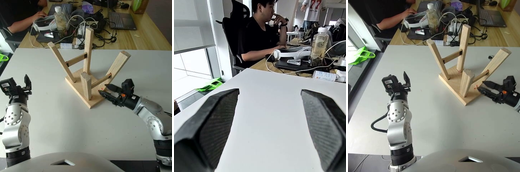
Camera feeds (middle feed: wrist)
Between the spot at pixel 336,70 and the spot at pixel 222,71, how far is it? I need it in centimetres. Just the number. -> 159.2
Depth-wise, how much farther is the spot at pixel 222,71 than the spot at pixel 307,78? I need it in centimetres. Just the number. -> 130.6
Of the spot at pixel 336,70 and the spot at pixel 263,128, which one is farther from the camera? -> spot at pixel 336,70
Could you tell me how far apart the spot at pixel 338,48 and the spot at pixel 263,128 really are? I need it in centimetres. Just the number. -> 61.8
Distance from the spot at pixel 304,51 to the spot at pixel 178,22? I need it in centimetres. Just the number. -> 134.2
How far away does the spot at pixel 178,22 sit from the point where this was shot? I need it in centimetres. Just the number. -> 121.8
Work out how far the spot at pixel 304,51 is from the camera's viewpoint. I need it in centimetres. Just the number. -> 60.2
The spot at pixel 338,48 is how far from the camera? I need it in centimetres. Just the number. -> 57.1
